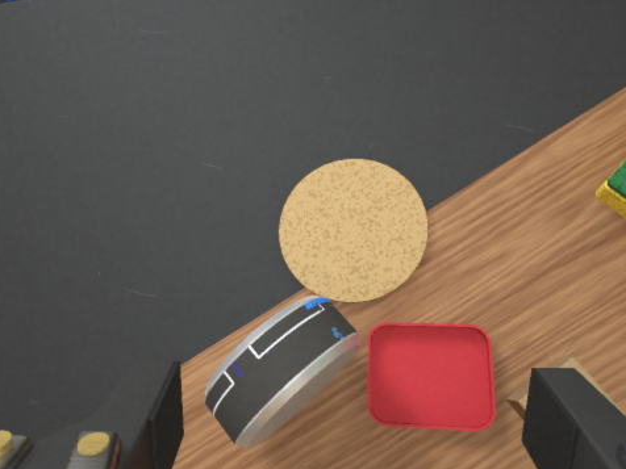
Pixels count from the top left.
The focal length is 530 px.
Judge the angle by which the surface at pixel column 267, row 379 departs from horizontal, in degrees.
roughly 2°
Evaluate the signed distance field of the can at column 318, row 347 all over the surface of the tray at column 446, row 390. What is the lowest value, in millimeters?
roughly 11mm
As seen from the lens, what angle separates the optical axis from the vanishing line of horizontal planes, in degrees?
roughly 72°
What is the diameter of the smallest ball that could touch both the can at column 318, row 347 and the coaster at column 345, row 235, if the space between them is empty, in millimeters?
roughly 16mm
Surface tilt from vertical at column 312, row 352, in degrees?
roughly 61°
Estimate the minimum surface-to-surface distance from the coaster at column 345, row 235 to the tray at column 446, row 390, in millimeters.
roughly 16mm
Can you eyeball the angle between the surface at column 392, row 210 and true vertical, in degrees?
roughly 90°
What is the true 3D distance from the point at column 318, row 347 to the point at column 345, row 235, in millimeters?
roughly 104mm
